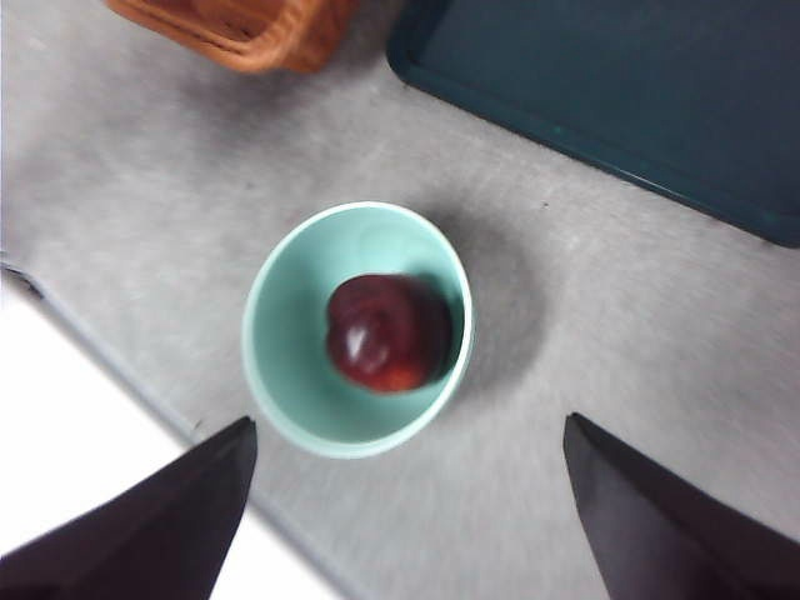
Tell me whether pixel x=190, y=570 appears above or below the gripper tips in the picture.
below
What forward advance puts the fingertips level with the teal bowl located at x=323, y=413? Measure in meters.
0.149 m
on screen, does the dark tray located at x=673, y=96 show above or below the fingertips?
above
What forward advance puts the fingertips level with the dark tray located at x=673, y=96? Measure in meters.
0.195 m
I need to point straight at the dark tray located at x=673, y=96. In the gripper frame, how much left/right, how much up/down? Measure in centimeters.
13.0 cm right, 6.4 cm up
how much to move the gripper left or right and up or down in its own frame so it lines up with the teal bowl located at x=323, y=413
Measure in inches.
1.8 in left, 3.6 in down
